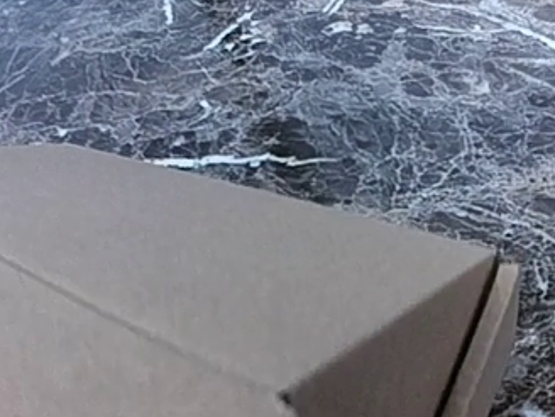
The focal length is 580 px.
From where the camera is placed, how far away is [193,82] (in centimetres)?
31.0

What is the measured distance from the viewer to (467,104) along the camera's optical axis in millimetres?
237

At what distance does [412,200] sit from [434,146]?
2.9 cm

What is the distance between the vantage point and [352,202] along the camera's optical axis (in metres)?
0.222

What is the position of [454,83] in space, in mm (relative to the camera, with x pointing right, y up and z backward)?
(78, 56, -247)

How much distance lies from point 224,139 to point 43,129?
13.7 cm

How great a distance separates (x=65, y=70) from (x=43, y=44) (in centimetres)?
6.5

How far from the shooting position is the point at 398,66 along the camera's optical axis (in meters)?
0.266

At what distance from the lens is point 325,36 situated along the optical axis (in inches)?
11.80

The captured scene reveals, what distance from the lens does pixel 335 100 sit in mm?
264

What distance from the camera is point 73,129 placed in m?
0.323

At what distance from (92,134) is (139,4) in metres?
0.140

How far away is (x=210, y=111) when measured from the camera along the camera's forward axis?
0.288m

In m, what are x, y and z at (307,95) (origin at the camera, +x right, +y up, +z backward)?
(0.014, 0.053, -0.272)

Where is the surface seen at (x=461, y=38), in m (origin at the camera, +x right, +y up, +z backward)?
(0.089, 0.084, -0.267)

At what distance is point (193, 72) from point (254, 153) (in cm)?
8.7

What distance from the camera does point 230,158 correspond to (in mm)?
261
